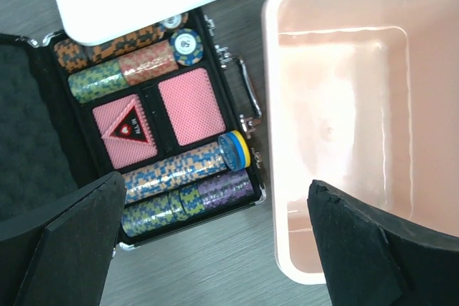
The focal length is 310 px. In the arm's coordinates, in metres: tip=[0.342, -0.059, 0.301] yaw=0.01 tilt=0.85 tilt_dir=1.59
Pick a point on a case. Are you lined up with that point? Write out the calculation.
Case: at (65, 113)
Where the gripper would land if it went straight down: (219, 155)
Gap right in the picture ~ -0.197 m
Gap up in the picture ~ 0.053 m
Picture right, in the arm's axes = (cos(yaw), sin(yaw)) = (cos(0.01), sin(0.01)) = (1.000, 0.010)
Picture up, in the arm's axes = (-sin(yaw), cos(yaw)) = (-0.010, 1.000)
Move = gap right * picture right + gap up * picture up = -0.197 * (1.000, 0.010) + 0.053 * (-0.010, 1.000) = (-0.198, 0.051) m
Target = tip + move = (0.342, -0.059) + (-0.198, 0.051) = (0.144, -0.008) m
Distance to move = sqrt((-0.198)**2 + 0.051**2) = 0.204 m
Lined up (within 0.02 m)? 0.204 >= 0.02, so no
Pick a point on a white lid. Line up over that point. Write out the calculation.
White lid: at (113, 3)
Where the gripper would land if it went straight down: (219, 155)
Gap right in the picture ~ -0.132 m
Gap up in the picture ~ 0.189 m
Picture right, in the arm's axes = (cos(yaw), sin(yaw)) = (cos(0.01), sin(0.01)) = (1.000, 0.010)
Picture up, in the arm's axes = (-sin(yaw), cos(yaw)) = (-0.010, 1.000)
Move = gap right * picture right + gap up * picture up = -0.132 * (1.000, 0.010) + 0.189 * (-0.010, 1.000) = (-0.134, 0.188) m
Target = tip + move = (0.342, -0.059) + (-0.134, 0.188) = (0.208, 0.129) m
Distance to move = sqrt((-0.134)**2 + 0.188**2) = 0.231 m
Lined up before moving (within 0.02 m)? 0.231 >= 0.02, so no
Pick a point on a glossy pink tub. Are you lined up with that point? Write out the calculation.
Glossy pink tub: at (378, 41)
Where the gripper would land if it went straight down: (219, 155)
Gap right in the picture ~ 0.217 m
Gap up in the picture ~ 0.154 m
Picture right, in the arm's axes = (cos(yaw), sin(yaw)) = (cos(0.01), sin(0.01)) = (1.000, 0.010)
Picture up, in the arm's axes = (-sin(yaw), cos(yaw)) = (-0.010, 1.000)
Move = gap right * picture right + gap up * picture up = 0.217 * (1.000, 0.010) + 0.154 * (-0.010, 1.000) = (0.215, 0.156) m
Target = tip + move = (0.342, -0.059) + (0.215, 0.156) = (0.557, 0.097) m
Distance to move = sqrt(0.215**2 + 0.156**2) = 0.266 m
Lined up (within 0.02 m)? 0.266 >= 0.02, so no
